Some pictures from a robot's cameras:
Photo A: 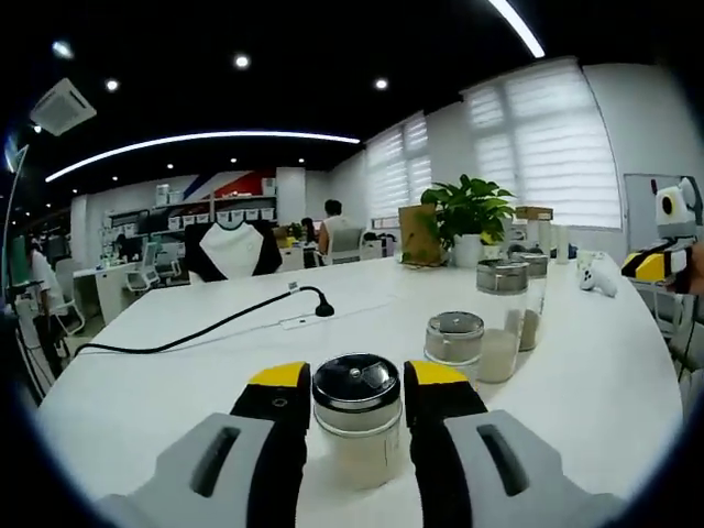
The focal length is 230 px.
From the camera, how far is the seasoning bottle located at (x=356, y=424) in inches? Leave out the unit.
3.4
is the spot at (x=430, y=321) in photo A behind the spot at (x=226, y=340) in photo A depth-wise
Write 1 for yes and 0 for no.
0
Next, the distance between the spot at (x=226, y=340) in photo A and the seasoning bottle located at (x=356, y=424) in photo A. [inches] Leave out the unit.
12.3
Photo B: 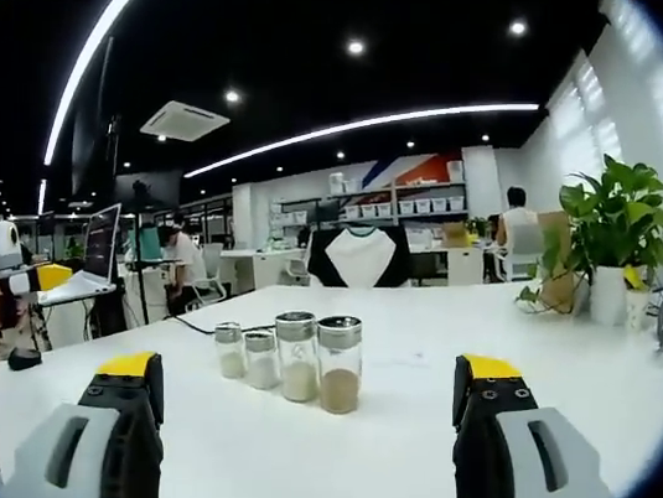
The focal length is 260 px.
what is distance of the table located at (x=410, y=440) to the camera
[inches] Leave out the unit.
8.7
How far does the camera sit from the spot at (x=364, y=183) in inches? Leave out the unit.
214.0
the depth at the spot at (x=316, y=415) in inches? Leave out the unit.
11.3
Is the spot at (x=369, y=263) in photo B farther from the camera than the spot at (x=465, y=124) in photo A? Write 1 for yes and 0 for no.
0
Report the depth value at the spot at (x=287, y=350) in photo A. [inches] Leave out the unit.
11.5
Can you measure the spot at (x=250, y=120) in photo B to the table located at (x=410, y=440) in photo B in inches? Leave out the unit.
161.1
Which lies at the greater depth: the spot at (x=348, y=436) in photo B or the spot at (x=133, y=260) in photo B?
spot at (x=133, y=260) in photo B
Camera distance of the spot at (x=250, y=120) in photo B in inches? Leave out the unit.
136.4
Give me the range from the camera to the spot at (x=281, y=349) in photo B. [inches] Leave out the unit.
12.6
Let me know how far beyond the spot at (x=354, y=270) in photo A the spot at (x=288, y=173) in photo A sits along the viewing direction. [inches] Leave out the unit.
155.9
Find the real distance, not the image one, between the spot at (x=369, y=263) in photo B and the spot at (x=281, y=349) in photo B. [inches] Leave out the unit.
34.7
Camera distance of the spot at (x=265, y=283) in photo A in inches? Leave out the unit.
29.7
